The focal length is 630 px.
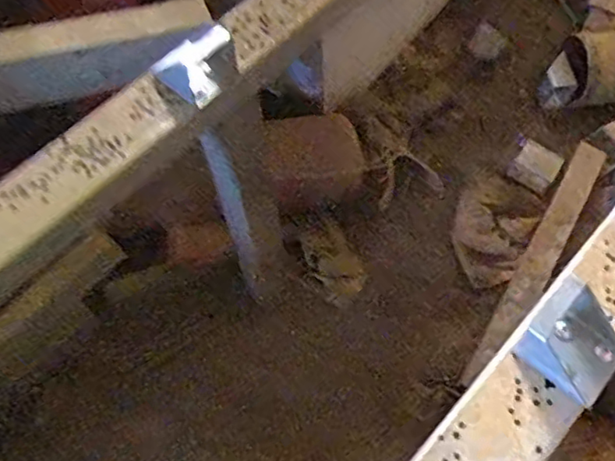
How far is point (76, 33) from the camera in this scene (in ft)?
1.46

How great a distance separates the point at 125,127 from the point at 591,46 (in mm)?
772

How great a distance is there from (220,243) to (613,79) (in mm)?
633

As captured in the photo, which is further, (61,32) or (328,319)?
(328,319)

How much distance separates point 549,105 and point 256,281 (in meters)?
0.53

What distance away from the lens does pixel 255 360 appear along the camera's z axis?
32.31 inches

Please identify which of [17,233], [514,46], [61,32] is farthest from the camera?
[514,46]

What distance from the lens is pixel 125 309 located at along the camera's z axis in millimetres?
778

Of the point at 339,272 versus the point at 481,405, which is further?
the point at 339,272

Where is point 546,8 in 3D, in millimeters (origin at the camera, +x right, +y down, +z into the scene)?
(401, -373, 1034)

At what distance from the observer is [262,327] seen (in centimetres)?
83.0

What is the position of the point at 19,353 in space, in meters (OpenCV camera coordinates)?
(-0.331, 0.142, 0.733)

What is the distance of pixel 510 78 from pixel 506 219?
0.999 ft

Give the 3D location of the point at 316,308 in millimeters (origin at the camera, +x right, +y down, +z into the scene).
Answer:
(12, 105, 838)

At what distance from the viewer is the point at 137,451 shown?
2.492 ft

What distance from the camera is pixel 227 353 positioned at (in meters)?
0.82

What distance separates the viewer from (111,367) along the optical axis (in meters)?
0.77

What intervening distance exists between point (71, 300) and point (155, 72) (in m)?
0.41

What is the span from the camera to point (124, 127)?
418 mm

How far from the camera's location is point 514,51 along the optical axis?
1033 millimetres

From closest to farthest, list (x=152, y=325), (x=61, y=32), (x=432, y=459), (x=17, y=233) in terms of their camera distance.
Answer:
(x=432, y=459), (x=17, y=233), (x=61, y=32), (x=152, y=325)

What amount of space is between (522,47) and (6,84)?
0.83 m
